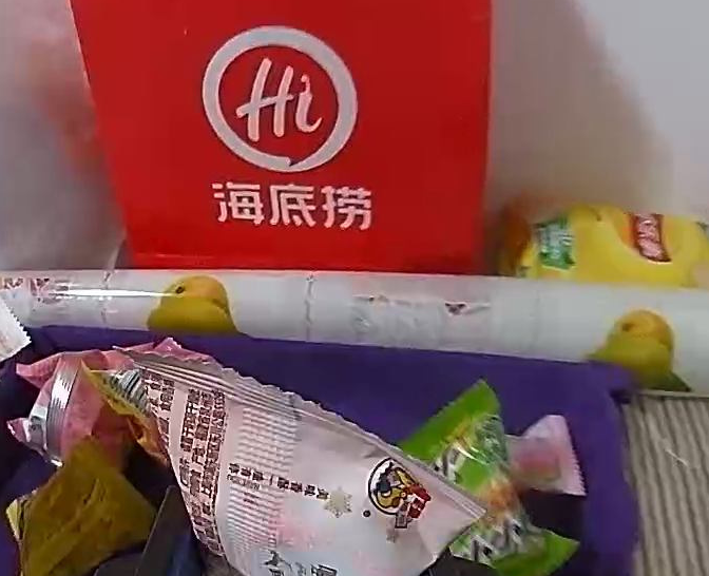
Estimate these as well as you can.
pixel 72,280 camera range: 0.368 m
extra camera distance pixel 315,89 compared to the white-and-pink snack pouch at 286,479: 0.241 m
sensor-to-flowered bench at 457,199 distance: not in frame
